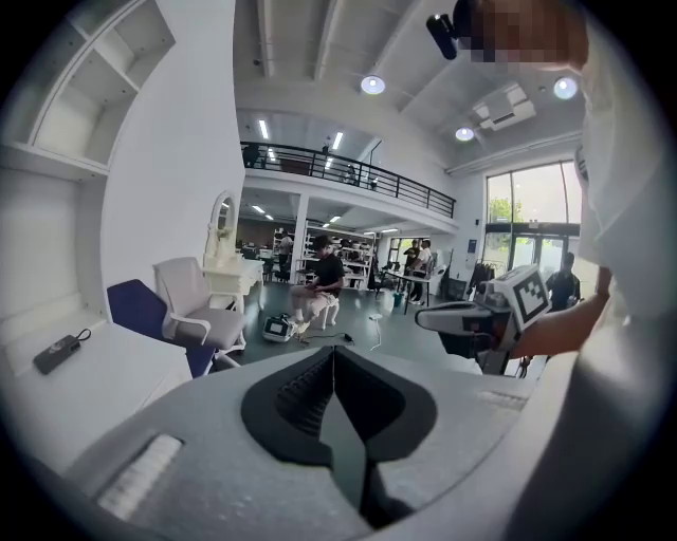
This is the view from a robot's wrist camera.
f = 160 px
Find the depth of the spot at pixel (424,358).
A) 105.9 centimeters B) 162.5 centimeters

B

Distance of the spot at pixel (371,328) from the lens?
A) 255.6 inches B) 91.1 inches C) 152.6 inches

B

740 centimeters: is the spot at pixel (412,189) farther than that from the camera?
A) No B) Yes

A

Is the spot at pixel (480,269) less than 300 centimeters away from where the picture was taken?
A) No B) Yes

A

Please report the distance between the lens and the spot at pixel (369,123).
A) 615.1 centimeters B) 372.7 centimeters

B

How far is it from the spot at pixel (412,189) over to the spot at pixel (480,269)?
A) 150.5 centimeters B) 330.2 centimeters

B

